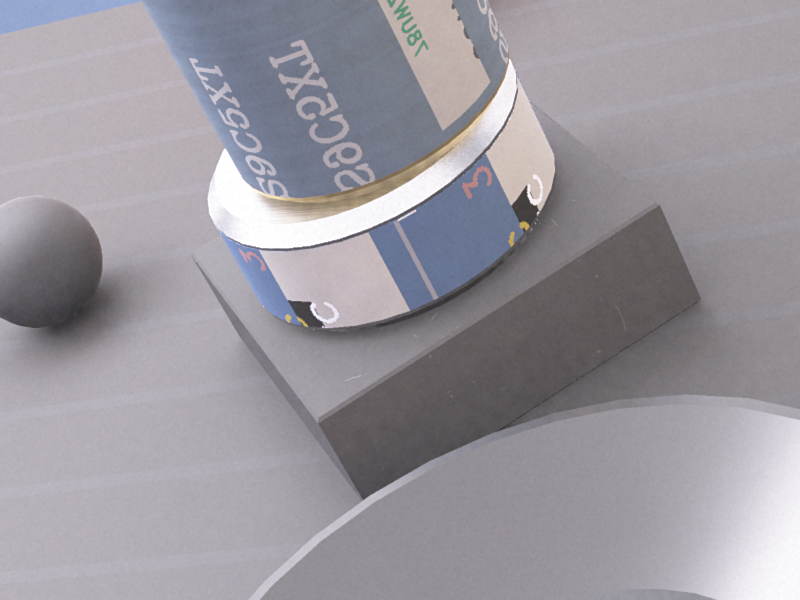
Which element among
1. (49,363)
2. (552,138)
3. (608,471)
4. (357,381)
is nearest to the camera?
(608,471)

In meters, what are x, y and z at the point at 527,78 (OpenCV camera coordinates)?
(0.039, -0.067, 0.691)

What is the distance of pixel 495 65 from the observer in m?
0.545

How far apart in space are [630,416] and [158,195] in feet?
0.860

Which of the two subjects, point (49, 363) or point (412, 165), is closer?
point (412, 165)

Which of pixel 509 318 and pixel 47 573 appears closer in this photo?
pixel 509 318

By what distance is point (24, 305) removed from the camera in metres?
0.672

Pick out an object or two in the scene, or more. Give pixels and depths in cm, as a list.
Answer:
- ball (46, 261): 66.8 cm

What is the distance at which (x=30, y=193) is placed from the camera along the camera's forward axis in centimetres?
76.8

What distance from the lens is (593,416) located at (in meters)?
0.514

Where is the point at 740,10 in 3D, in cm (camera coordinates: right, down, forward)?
(10.0, -8.5, 67.0)

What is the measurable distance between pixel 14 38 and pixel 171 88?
0.116 m

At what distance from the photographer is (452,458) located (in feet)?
1.716

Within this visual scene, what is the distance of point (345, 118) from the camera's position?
525mm

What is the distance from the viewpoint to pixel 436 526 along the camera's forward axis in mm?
518

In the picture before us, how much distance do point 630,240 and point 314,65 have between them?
93mm

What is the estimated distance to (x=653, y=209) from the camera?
553 millimetres
